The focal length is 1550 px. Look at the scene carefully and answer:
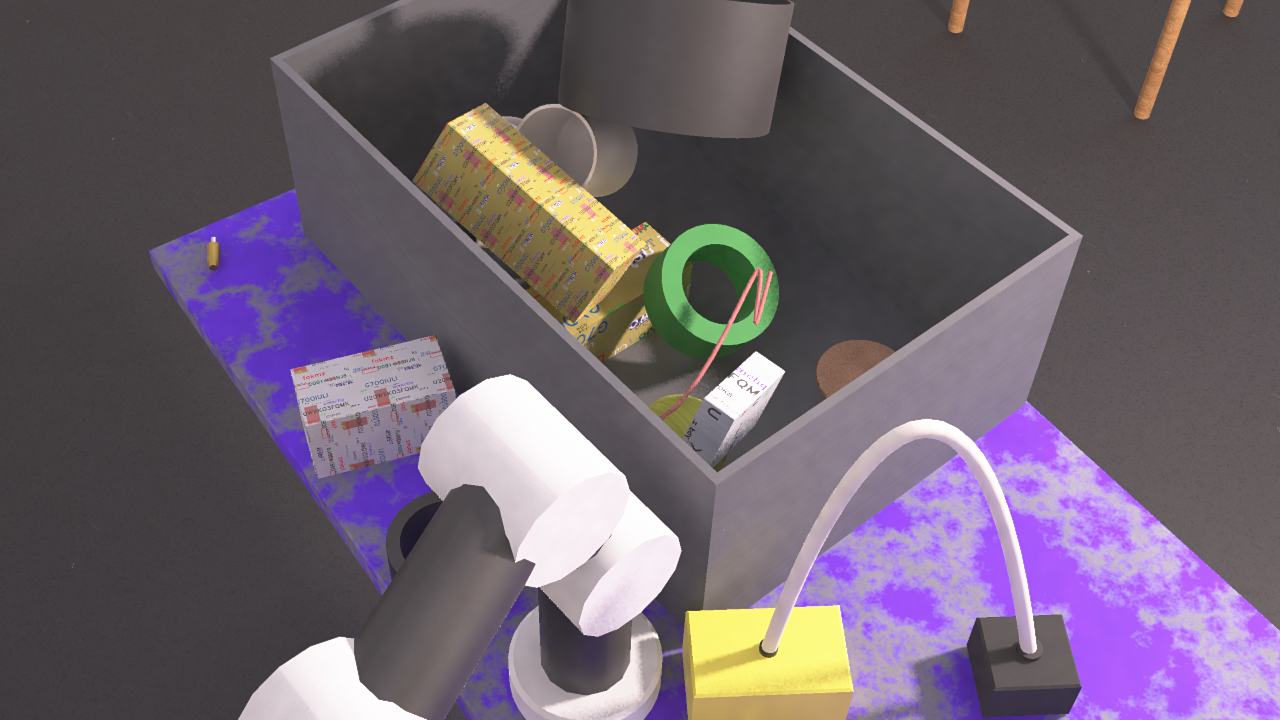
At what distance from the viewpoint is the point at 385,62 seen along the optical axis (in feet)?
4.826

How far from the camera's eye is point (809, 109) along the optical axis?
1.460 meters

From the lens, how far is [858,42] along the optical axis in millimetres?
2856

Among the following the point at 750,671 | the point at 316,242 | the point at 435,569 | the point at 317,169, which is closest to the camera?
the point at 435,569

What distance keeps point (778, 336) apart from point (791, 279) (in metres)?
0.077

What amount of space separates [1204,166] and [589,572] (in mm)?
1969

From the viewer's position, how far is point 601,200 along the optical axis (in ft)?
5.218

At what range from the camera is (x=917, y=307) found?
1477mm

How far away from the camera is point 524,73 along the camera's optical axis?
161.2 centimetres

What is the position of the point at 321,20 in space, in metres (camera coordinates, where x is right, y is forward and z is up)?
(-0.586, 2.856, 0.624)

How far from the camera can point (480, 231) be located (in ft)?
4.476

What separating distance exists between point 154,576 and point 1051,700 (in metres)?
1.300

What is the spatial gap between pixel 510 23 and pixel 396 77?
136mm

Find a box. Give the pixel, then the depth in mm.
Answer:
[372, 404], 1316 mm

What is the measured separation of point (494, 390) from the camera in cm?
97.0

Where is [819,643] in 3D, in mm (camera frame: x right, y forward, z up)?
(138, 1191, -217)

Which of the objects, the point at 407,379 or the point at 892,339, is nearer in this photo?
the point at 407,379

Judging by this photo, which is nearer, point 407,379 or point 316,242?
point 407,379
